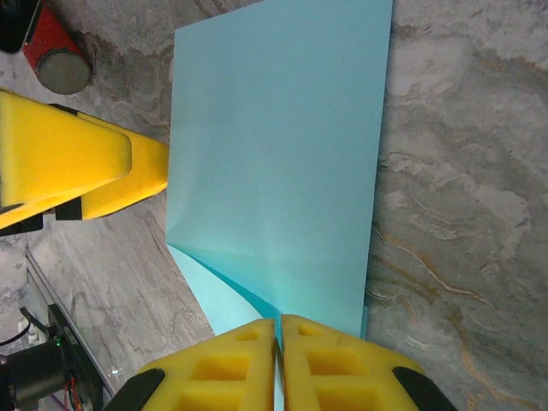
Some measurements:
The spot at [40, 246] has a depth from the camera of 52.6 cm.
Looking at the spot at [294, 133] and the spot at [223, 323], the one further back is the spot at [223, 323].
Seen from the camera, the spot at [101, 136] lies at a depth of 11.5 cm.
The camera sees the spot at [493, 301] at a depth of 8.7 cm.
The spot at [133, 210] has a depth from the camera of 24.7 cm.
